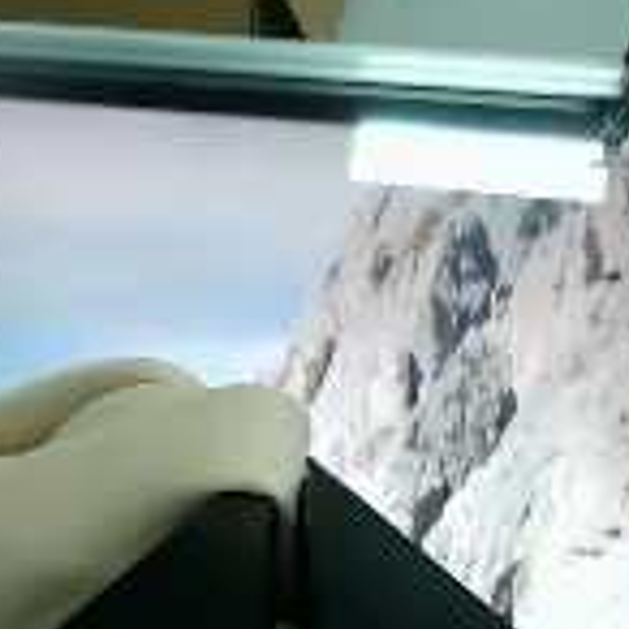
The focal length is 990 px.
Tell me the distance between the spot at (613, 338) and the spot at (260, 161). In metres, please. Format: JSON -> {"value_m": 0.389}
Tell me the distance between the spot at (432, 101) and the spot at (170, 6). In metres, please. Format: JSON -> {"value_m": 1.474}
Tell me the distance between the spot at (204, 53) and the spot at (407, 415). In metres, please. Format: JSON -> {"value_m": 0.534}
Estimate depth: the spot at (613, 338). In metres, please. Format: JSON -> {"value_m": 0.835}
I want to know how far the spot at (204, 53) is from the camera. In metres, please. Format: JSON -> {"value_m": 1.112}
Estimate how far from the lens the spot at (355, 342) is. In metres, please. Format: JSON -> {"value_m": 0.830}
